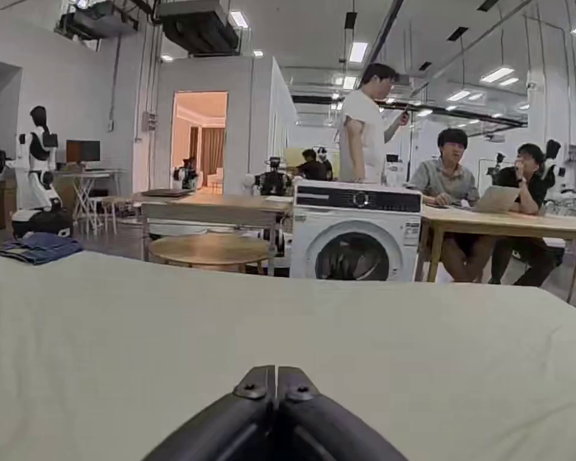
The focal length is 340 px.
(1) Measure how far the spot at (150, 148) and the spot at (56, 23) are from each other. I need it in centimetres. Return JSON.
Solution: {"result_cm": 318.8}
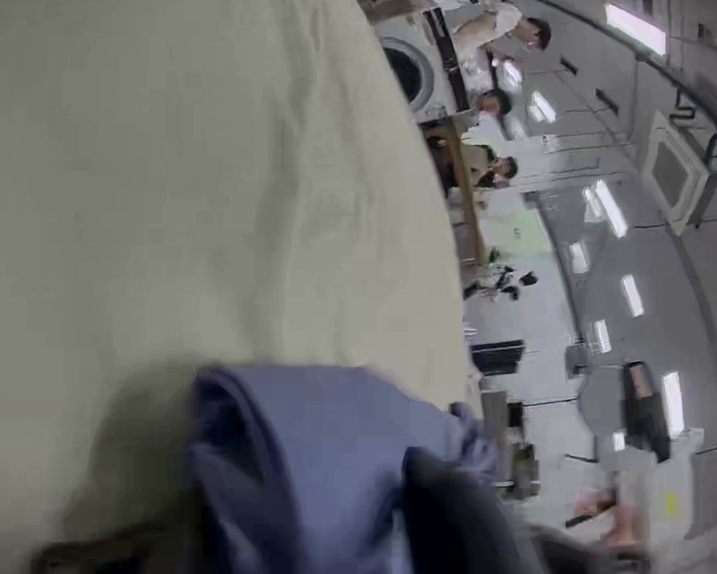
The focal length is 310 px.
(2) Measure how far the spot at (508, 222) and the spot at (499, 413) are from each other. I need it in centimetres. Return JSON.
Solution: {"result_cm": 357.5}
